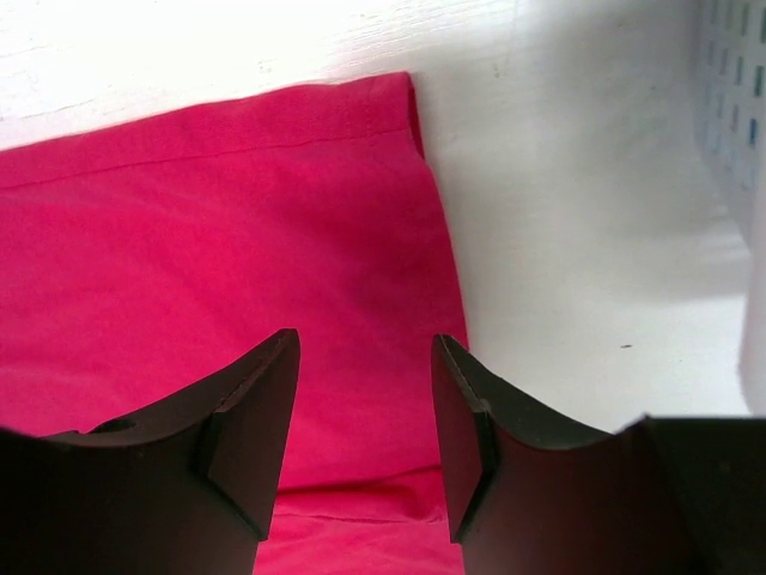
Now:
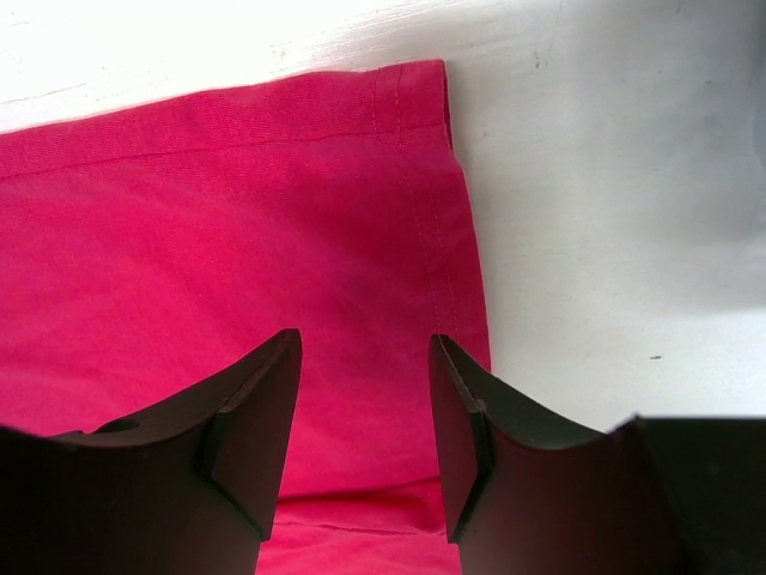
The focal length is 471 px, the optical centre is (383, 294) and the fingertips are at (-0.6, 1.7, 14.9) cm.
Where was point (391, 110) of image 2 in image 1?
[363, 117]
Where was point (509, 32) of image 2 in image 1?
[470, 47]
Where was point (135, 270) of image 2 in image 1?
[138, 269]
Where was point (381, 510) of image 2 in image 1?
[373, 500]
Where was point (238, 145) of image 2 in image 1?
[230, 152]
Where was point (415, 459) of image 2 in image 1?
[404, 449]
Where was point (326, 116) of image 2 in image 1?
[306, 124]
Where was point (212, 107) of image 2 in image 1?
[205, 118]
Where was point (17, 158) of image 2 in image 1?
[32, 168]
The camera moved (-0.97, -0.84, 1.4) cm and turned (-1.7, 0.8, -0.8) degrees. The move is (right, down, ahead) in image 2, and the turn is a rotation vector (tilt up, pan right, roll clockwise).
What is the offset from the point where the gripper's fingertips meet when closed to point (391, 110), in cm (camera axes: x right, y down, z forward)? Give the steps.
In image 1: (363, 117)
Lens distortion: small
Corrected for the turn = (363, 117) rotated by (1.7, -0.8, 0.8) degrees = (359, 100)
Shift in x = 359 − 391 = -32 px
Pixels from centre = 359 − 383 = -24 px
Depth = (focal length × move right − pixels from centre × move ahead) / shift = (471 × (-0.97) − (-24) × 1.4) / (-32) = (-456.87 − (-33.6)) / (-32) = -423.27 / (-32) = 13.2 cm
Right of the camera = (x − centre x) × depth / focal length = (391 − 383) × 13.2 / 471 = 0.2 cm
Down from the camera = (y − centre y) × depth / focal length = (110 − 294) × 13.2 / 471 = -5.2 cm
From the fingertips = (right, down, depth) − fingertips = (0.2, -5.2, 13.2) − (-0.6, 1.7, 14.9) = (0.8, -6.9, -1.7) cm
Between the fingers? no
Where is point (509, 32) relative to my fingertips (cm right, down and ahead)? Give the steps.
In image 1: (470, 47)
Lens distortion: small
Corrected for the turn = (470, 47) rotated by (1.7, -0.8, 0.8) degrees = (468, 31)
Shift in x = 468 − 509 = -41 px
Pixels from centre = 468 − 383 = 85 px
Depth = (focal length × move right − pixels from centre × move ahead) / shift = (471 × (-0.97) − 85 × 1.4) / (-41) = (-456.87 − 119) / (-41) = -575.87 / (-41) = 14.0 cm
Right of the camera = (x − centre x) × depth / focal length = (509 − 383) × 14.0 / 471 = 3.7 cm
Down from the camera = (y − centre y) × depth / focal length = (32 − 294) × 14.0 / 471 = -7.8 cm
From the fingertips = (right, down, depth) − fingertips = (3.7, -7.8, 14.0) − (-0.6, 1.7, 14.9) = (4.3, -9.5, -0.9) cm
Between the fingers? no
